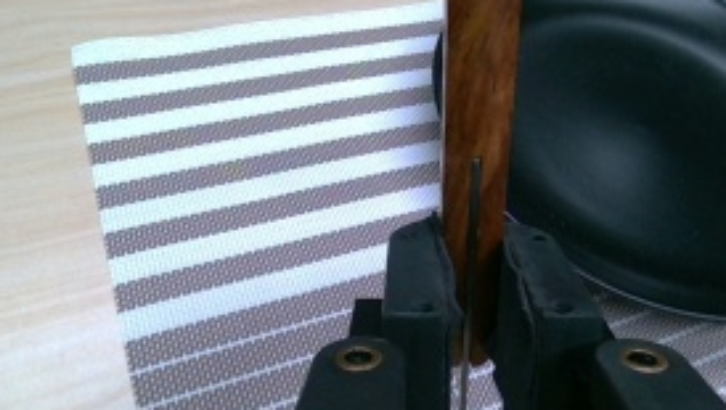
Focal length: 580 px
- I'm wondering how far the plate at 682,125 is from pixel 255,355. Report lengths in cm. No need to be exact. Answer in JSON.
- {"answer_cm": 23}
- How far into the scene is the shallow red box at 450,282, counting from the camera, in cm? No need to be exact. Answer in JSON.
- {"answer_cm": null}
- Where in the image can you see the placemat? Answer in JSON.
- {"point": [242, 152]}
